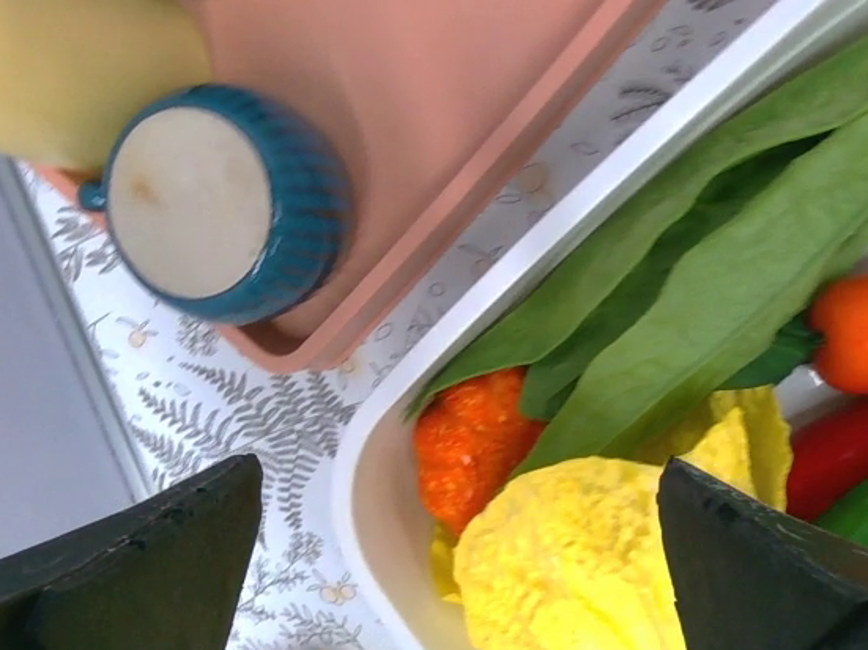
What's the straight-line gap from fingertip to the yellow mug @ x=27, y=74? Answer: approx 18.2 cm
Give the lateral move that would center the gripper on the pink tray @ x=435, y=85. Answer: I'd say 1.0 cm to the left.
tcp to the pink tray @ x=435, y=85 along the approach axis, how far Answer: 17.9 cm ahead.
